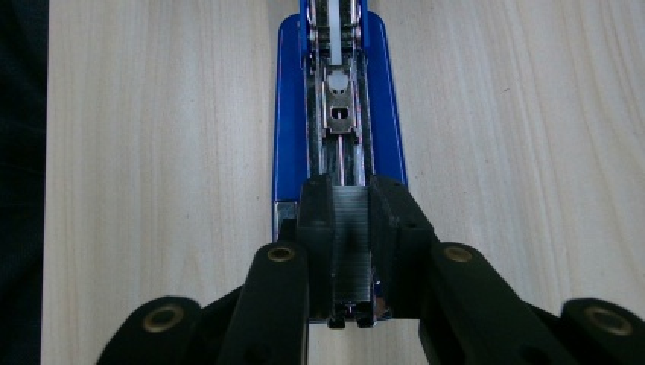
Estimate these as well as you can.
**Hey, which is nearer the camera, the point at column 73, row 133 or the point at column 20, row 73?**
The point at column 73, row 133 is nearer the lens.

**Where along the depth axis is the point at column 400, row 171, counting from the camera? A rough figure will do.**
14 cm, roughly.

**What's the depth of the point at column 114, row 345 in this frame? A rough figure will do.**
Looks like 5 cm.

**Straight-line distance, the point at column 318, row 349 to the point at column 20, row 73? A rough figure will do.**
Around 21 cm.

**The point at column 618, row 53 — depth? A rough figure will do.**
I'd say 16 cm.

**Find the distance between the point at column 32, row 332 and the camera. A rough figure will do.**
18 cm or so.

